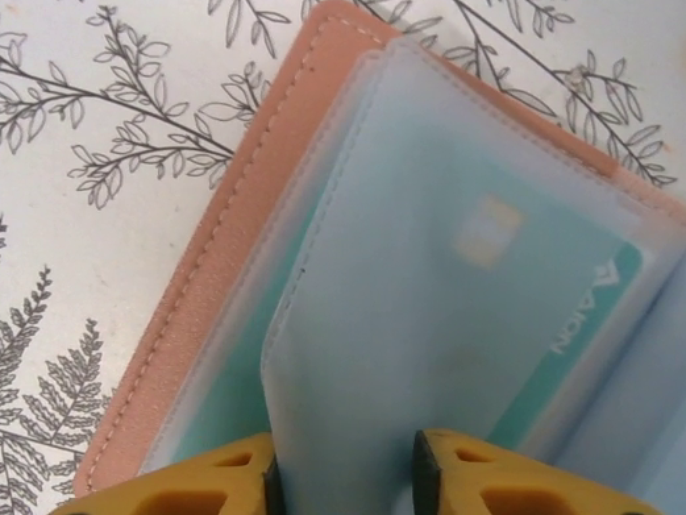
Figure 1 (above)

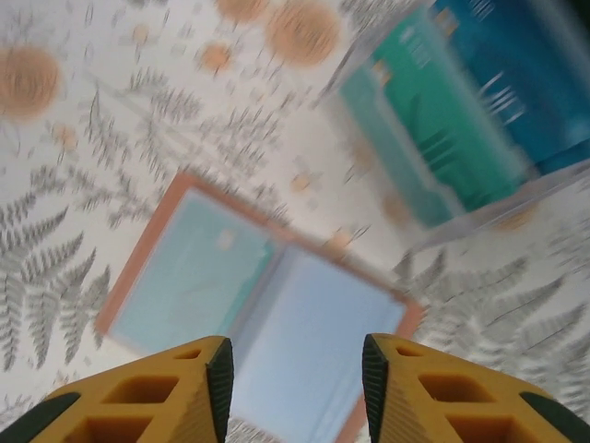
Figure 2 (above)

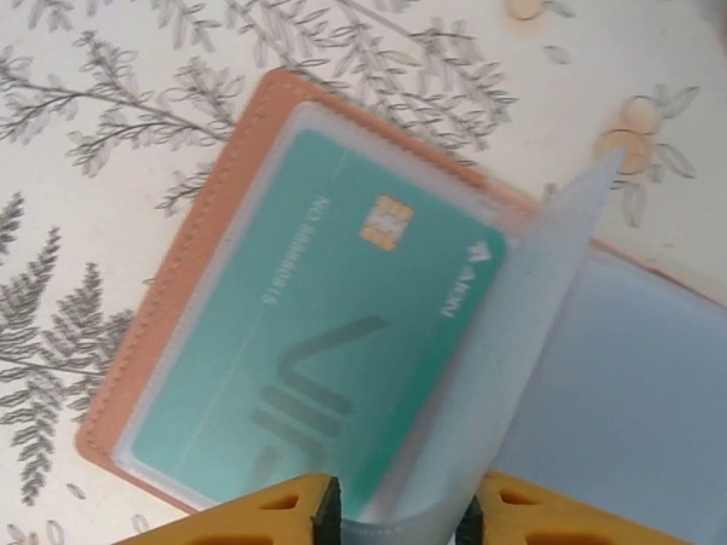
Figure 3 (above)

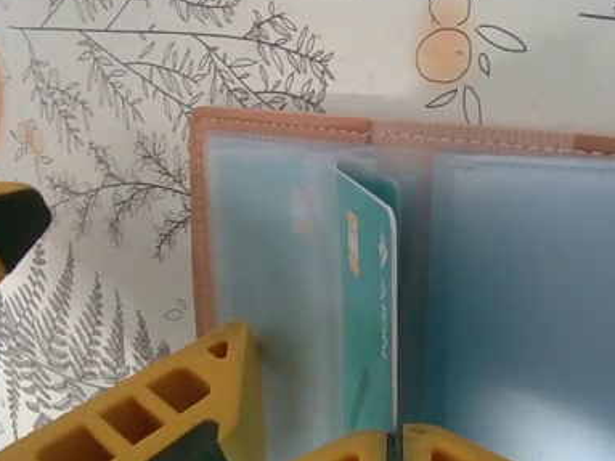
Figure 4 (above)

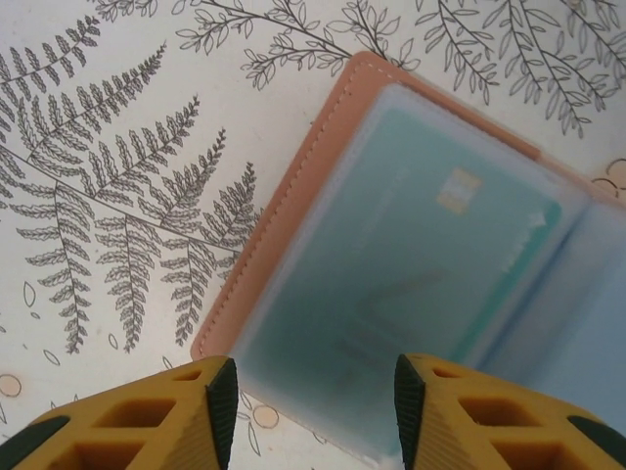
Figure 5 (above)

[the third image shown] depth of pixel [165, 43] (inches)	5.7
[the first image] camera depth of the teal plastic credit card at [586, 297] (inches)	3.5
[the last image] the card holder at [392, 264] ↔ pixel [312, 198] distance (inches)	1.2
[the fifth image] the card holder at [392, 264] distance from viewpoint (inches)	4.1
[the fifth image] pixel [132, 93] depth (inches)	4.6
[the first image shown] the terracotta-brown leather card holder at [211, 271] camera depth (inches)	3.8
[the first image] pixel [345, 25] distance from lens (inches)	3.6
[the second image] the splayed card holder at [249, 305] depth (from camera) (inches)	8.1
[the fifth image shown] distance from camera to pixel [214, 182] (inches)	4.6
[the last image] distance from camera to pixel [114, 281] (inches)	4.9
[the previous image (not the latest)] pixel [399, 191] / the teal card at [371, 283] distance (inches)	0.8
